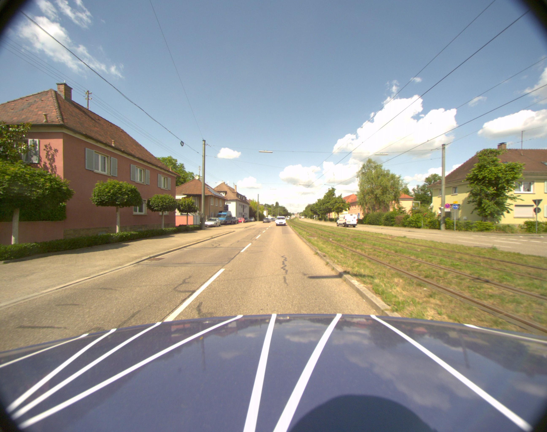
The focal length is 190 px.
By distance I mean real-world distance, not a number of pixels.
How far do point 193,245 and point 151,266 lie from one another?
4.79 m

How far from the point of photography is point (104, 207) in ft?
38.1

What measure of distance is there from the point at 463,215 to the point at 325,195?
170ft

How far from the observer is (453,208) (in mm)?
26244

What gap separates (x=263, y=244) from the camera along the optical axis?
12123 millimetres

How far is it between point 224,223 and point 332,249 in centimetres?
2892

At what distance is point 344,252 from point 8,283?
35.1 feet

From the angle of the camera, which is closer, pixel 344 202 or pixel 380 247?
pixel 380 247

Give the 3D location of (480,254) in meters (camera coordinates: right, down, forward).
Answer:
(8.51, 1.49, 7.93)

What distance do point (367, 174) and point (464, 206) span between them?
19941mm

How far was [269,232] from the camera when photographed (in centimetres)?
2162

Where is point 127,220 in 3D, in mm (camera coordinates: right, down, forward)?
(-12319, 202, 16085)

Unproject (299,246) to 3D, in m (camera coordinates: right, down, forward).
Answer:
(1.34, 1.49, 10.29)

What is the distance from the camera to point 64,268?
6.52m

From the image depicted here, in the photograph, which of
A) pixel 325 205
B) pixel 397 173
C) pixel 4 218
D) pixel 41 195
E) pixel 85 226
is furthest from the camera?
pixel 325 205

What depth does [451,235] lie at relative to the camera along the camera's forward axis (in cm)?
1600

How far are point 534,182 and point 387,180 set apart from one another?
18.9 meters

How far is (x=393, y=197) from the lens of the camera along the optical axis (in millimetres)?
41464

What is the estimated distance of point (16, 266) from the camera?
21.7ft

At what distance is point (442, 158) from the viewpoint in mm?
23626

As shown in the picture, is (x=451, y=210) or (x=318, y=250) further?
(x=451, y=210)

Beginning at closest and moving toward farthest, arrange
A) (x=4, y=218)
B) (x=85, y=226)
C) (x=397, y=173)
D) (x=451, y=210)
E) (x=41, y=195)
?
(x=41, y=195), (x=4, y=218), (x=85, y=226), (x=451, y=210), (x=397, y=173)

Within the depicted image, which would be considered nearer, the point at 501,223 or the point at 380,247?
the point at 380,247
